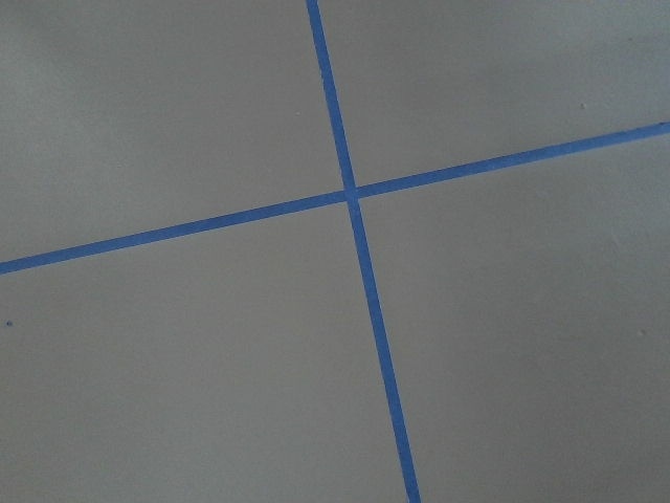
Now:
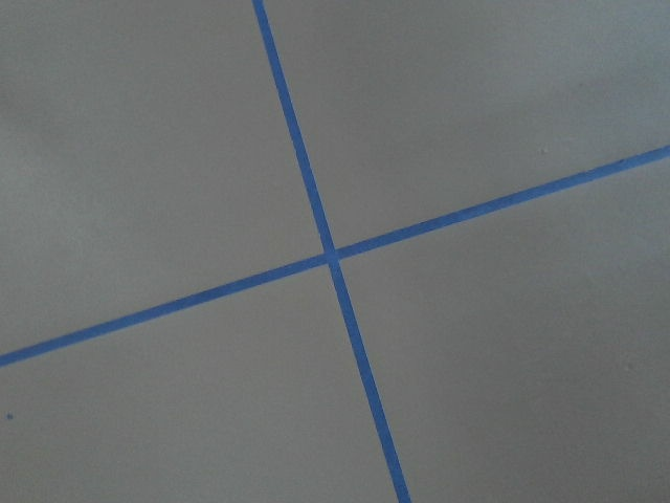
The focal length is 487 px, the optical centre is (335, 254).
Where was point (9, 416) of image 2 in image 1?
[9, 323]
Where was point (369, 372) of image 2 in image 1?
[378, 314]
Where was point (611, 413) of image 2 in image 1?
[618, 377]
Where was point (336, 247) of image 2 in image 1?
[357, 186]
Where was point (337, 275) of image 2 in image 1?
[355, 213]
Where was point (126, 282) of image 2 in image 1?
[136, 200]
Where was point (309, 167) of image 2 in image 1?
[336, 98]
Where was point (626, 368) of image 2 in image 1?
[639, 334]
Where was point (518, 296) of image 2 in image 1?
[539, 252]
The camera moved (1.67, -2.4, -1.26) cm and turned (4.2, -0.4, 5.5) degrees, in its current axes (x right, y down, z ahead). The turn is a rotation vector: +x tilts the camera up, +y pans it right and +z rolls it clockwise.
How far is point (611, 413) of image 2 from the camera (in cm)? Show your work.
Match in image 1: (618, 377)
Lens distortion: small
Without the rotation = (618, 377) rotated by (-4.2, 0.4, -5.5) degrees = (641, 387)
Parallax in x = 641 - 611 = 30 px
Pixels from centre = 641 - 335 = 306 px
Depth = (focal length · move right - pixels from centre · move ahead) / parallax = (487 · 1.67 - 306 · (-1.26)) / 30 = (813.29 - (-385.56)) / 30 = 1198.85 / 30 = 40.0 cm
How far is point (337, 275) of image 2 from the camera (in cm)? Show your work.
Match in image 1: (355, 213)
Lens distortion: small
Without the rotation = (355, 213) rotated by (-4.2, 0.4, -5.5) degrees = (356, 247)
Parallax in y = 247 - 275 = -28 px
Pixels from centre = 247 - 254 = -7 px
Depth = (focal length · move down - pixels from centre · move ahead) / parallax = (487 · (-2.4) - (-7) · (-1.26)) / (-28) = (-1168.8 - 8.82) / (-28) = -1177.62 / (-28) = 42.1 cm
